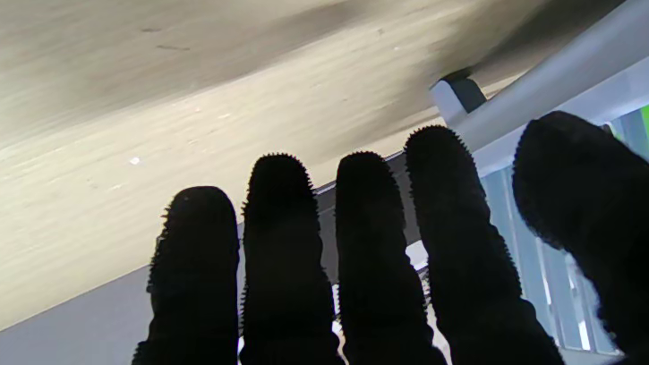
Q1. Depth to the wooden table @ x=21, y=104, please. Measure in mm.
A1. 136 millimetres from the camera.

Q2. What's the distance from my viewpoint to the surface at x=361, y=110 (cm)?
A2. Roughly 29.8 centimetres.

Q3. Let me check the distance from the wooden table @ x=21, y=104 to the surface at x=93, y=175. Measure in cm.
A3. Estimated: 7.7 centimetres.

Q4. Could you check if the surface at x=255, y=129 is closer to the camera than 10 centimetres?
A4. nope

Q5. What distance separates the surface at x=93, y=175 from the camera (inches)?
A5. That's 8.2 inches.

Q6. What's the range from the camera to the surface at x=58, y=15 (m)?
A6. Depth: 0.109 metres.

